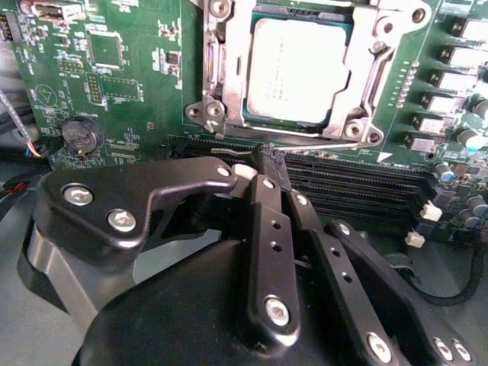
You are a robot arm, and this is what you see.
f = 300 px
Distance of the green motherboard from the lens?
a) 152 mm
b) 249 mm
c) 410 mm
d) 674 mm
a) 152 mm
